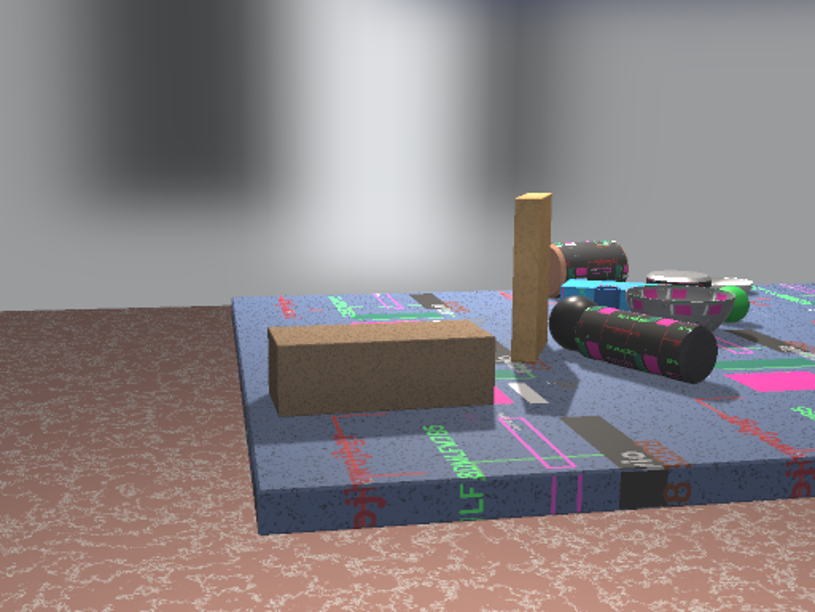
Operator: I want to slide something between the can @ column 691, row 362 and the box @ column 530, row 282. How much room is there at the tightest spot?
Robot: 35 mm
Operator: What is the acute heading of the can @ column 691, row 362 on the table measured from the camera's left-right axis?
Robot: 54 degrees
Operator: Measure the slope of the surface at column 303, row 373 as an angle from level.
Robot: 90 degrees
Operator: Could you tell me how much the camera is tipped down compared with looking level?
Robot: 10 degrees
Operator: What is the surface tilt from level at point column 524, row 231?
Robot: 90 degrees
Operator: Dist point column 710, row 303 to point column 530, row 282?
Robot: 236 mm
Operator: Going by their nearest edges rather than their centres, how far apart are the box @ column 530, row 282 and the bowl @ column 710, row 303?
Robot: 115 mm
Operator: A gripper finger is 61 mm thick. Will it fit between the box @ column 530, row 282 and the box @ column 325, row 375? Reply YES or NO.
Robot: YES
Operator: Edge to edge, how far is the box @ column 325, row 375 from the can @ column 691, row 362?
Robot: 139 mm
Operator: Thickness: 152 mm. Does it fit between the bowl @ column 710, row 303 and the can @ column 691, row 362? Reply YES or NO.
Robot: NO
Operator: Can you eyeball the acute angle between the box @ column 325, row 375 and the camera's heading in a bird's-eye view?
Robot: 76 degrees
